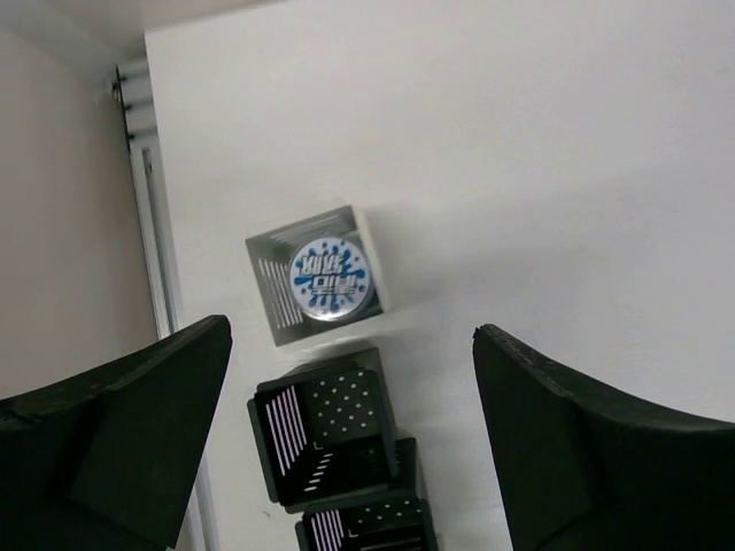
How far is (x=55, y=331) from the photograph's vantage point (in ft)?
1.08

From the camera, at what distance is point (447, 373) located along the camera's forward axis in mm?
385

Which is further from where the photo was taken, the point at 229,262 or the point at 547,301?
the point at 229,262

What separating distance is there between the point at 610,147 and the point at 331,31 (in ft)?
0.87

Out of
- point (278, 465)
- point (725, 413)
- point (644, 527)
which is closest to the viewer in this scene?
point (644, 527)

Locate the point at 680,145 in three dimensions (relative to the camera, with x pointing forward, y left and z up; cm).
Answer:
(37.2, -26.1, 11.2)

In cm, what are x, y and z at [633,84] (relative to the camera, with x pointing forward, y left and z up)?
(37.8, -22.5, 16.6)

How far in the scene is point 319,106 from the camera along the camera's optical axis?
1.324ft

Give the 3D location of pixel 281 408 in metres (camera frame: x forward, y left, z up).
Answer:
(0.332, 0.063, -0.095)

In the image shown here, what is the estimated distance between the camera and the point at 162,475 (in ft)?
0.34

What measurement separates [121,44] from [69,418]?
1.590 ft

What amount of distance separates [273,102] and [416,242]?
0.18m

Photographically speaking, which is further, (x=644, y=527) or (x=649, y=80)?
(x=649, y=80)

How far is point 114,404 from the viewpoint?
0.275 ft

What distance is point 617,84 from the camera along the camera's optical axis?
37.9 centimetres

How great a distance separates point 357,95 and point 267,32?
10.5 centimetres

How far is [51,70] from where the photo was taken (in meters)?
0.37

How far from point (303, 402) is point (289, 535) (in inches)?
4.76

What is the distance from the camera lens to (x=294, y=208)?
40.3 cm

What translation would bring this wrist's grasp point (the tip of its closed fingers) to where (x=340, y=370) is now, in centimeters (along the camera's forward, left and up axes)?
(13.6, 1.1, -4.1)

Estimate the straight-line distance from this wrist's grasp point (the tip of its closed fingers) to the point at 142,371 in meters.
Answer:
0.07

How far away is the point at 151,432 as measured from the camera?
0.10 metres

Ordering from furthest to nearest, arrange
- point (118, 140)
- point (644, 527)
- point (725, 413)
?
1. point (118, 140)
2. point (725, 413)
3. point (644, 527)

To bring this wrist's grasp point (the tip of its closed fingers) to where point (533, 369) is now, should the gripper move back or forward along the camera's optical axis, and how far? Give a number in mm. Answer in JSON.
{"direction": "back", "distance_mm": 50}

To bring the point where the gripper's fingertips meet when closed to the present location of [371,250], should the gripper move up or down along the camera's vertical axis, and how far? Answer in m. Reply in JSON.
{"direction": "up", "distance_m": 0.038}

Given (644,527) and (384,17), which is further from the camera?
(384,17)

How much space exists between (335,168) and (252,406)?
0.711 ft
